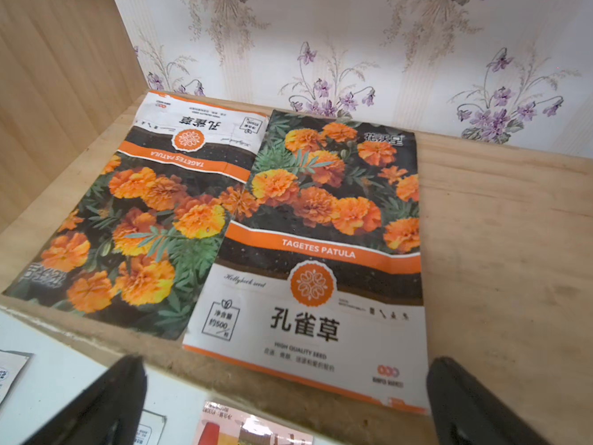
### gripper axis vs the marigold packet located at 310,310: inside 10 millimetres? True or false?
False.

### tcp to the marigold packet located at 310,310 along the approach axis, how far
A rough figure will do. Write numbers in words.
Forty-eight millimetres.

